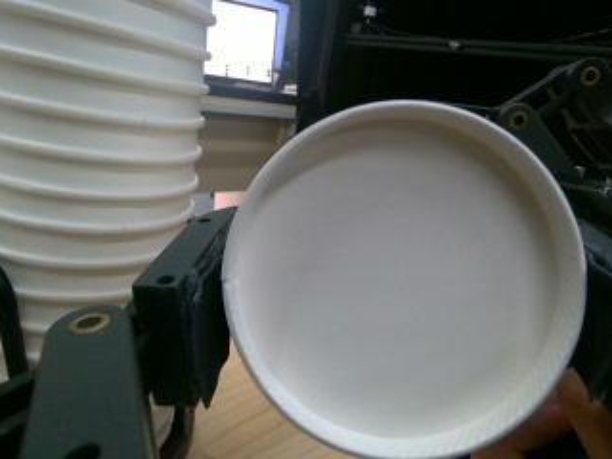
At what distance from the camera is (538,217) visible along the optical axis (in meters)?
0.080

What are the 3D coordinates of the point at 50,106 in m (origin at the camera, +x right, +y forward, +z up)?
(-0.083, 0.142, 0.040)

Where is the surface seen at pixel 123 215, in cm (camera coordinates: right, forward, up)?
(-6.9, 16.3, 0.5)

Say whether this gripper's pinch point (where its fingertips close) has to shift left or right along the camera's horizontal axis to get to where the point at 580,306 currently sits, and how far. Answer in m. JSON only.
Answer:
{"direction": "right", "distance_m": 0.032}

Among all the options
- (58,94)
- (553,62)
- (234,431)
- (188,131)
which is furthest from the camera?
(553,62)

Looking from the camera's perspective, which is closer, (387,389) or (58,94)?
(387,389)

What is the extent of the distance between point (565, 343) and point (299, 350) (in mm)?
51

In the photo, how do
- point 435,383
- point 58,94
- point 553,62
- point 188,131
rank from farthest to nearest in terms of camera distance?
point 553,62 → point 188,131 → point 58,94 → point 435,383

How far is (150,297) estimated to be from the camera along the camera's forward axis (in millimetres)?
73

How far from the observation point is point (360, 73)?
5.042ft

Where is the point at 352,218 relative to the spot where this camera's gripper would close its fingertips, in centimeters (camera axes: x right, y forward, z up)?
(-0.9, -2.7, 1.0)

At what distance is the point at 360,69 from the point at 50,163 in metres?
1.526

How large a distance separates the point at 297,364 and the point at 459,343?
0.033 metres

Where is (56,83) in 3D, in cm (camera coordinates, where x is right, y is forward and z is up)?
(-8.1, 14.2, 4.8)

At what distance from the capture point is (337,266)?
8.6cm

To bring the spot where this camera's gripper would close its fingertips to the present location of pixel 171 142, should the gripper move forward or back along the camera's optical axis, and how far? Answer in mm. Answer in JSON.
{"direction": "forward", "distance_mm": 56}

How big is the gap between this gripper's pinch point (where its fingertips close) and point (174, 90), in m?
0.104

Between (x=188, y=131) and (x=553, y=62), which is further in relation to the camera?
(x=553, y=62)

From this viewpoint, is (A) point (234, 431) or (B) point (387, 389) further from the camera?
(A) point (234, 431)

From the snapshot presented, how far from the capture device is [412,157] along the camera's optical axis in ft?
0.275

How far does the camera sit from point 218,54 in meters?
2.105

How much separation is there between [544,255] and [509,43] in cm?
123.5

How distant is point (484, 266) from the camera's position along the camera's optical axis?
0.268ft

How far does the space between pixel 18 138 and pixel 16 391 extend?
10.8 cm

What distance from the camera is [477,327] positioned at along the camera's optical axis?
81 millimetres

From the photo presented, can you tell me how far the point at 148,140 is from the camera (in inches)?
6.28
